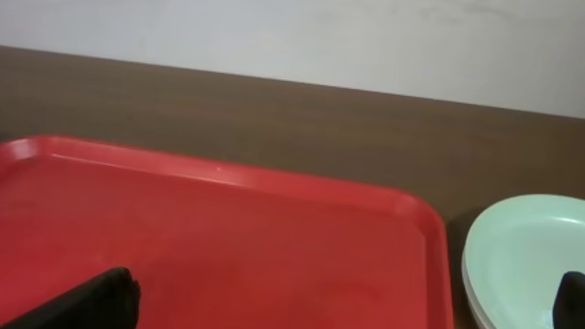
> Work out how far the plate near <541, 236> is from the camera's viewpoint. (in centimetres)
About 35.9 cm.
> am i left of the plate near <541, 236>
(Y/N)
Y
